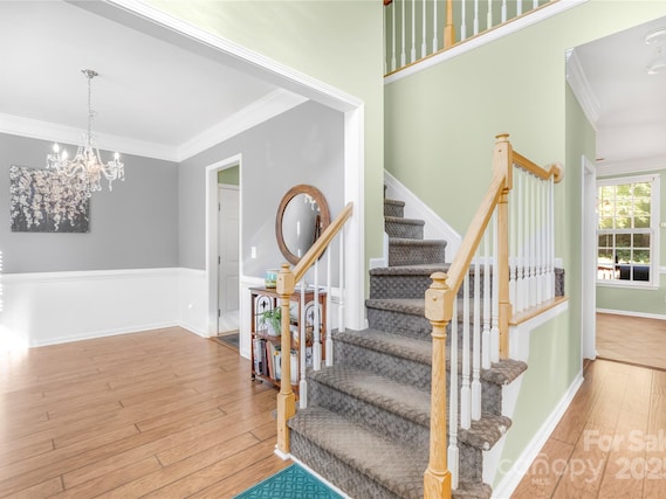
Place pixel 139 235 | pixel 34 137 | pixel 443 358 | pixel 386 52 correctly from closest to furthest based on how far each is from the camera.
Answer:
pixel 443 358 → pixel 386 52 → pixel 34 137 → pixel 139 235

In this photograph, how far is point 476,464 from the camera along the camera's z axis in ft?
4.95

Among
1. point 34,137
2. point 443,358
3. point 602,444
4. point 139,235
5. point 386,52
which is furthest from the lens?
point 139,235

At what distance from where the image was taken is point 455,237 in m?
3.05

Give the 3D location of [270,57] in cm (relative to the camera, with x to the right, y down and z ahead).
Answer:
(-34, -104, 192)

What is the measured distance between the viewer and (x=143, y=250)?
503 centimetres

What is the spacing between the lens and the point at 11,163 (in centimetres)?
406

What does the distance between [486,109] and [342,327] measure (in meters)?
2.06

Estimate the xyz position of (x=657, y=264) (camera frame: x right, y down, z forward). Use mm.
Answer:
(4971, 234, 5493)

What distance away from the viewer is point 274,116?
3536mm

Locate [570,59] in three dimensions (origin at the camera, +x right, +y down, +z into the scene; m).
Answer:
(1.61, -1.29, 2.42)

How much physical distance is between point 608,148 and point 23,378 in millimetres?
7280

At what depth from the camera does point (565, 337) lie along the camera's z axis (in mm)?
2652

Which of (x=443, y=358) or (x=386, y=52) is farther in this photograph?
(x=386, y=52)

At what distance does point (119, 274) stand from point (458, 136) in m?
4.54

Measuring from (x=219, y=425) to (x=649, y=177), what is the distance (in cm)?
684

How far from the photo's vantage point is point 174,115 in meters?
3.95

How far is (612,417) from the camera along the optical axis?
2.49 meters

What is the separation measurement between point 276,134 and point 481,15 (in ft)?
6.82

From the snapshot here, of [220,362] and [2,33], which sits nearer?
[2,33]

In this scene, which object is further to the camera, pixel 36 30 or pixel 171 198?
pixel 171 198

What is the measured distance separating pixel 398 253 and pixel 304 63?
1.51m

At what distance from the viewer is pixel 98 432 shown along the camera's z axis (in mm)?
2330
